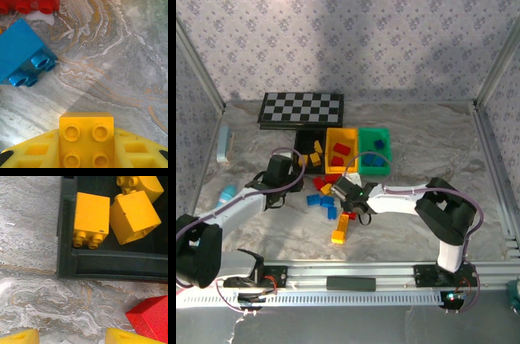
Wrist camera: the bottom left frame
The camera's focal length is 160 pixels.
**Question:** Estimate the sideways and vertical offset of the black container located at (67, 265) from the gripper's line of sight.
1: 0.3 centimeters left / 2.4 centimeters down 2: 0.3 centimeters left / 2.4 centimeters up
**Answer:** 2

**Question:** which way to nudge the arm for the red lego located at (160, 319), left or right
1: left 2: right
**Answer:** 2

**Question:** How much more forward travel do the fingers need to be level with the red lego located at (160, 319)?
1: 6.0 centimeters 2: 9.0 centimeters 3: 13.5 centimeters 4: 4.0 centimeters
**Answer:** 4

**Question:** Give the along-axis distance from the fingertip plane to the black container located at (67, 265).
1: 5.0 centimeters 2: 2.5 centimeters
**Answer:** 1

